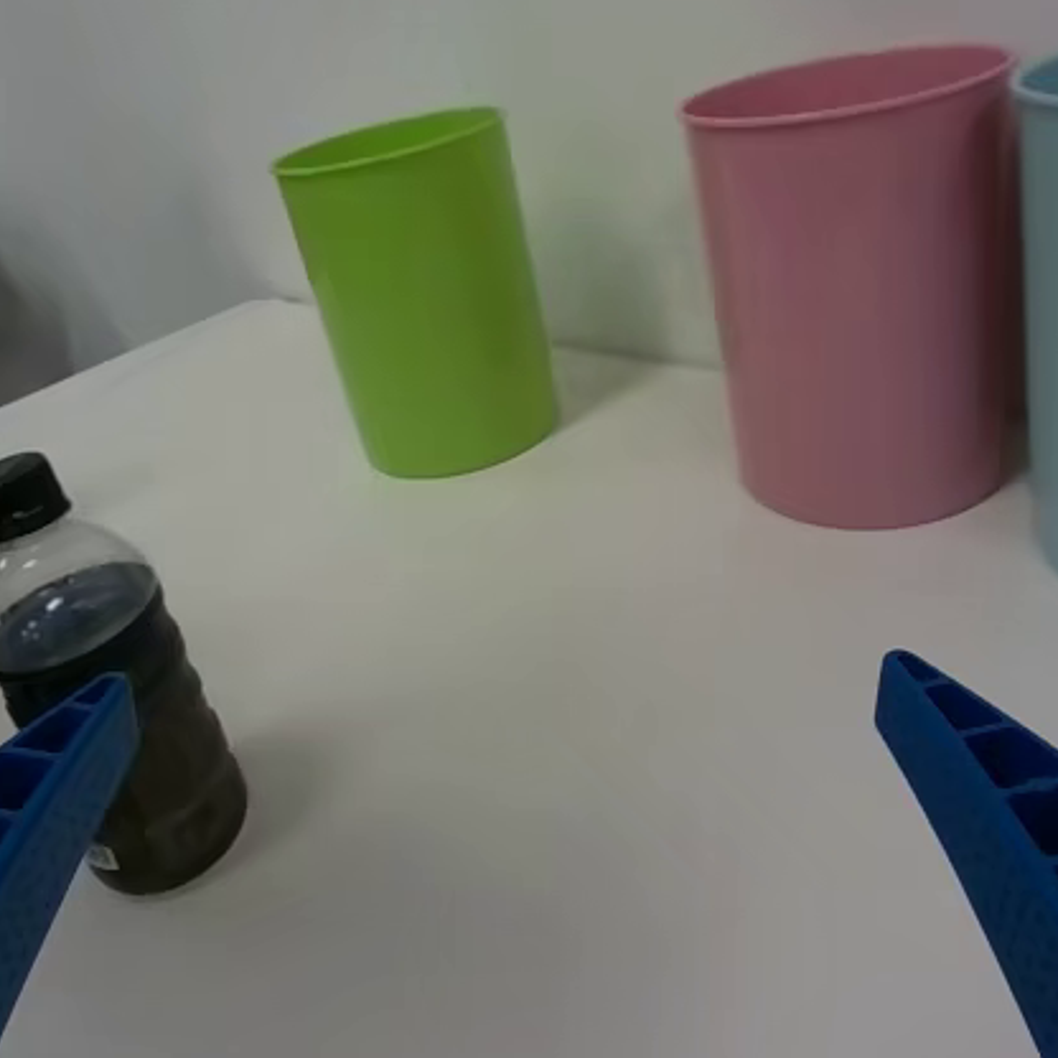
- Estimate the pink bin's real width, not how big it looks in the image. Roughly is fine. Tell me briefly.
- 14 cm or so.
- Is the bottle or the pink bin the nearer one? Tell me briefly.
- The bottle, by the look of it.
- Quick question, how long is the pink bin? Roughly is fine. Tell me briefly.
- It comes to about 27 cm.
